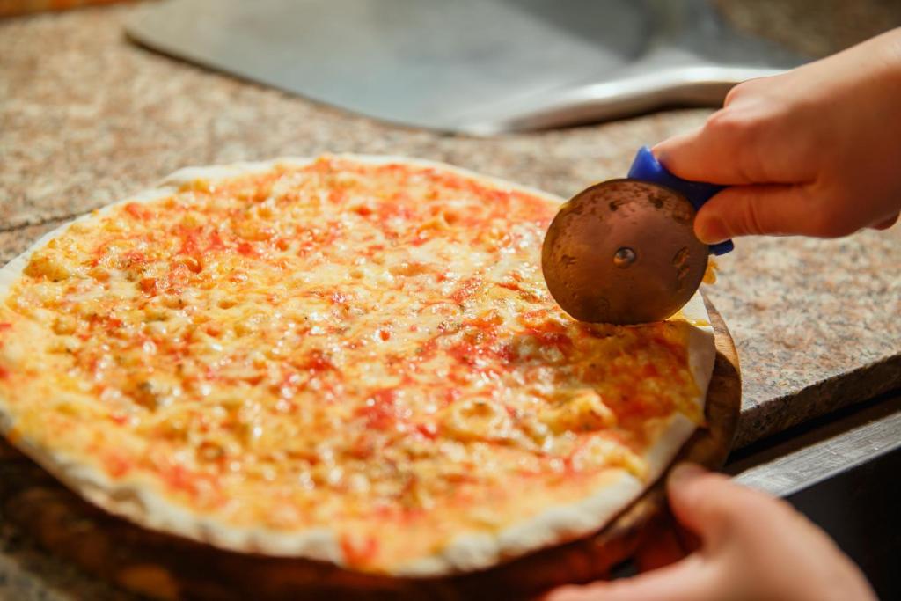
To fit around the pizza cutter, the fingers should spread 2.4 inches.
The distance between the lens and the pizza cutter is 21.2 inches.
